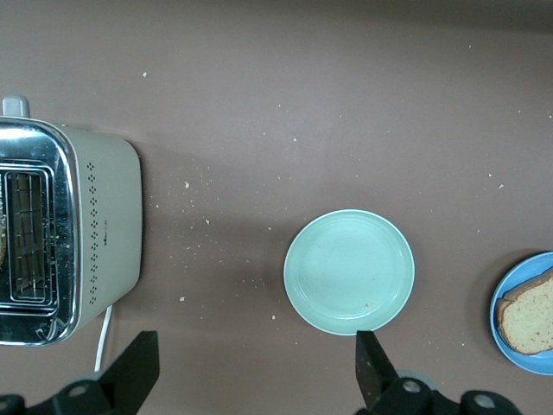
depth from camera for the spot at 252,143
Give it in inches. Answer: Somewhere near 20.0 in.
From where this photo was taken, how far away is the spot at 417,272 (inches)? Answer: I'd say 20.8 in.
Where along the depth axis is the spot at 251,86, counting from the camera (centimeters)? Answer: Estimated at 49.8 cm.
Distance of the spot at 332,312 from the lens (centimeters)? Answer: Close to 52.8 cm.
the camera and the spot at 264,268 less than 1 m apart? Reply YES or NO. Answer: YES
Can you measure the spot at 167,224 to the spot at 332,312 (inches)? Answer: That's roughly 11.6 in.
